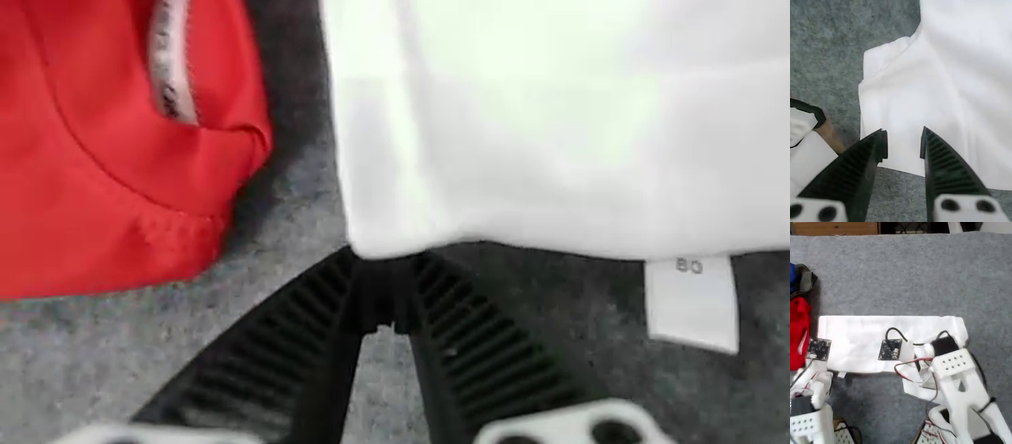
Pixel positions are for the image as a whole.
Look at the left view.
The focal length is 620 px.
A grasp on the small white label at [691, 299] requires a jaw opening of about 0.017m.
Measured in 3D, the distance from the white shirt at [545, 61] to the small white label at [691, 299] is 0.055m.
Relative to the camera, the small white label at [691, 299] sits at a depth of 0.122m.
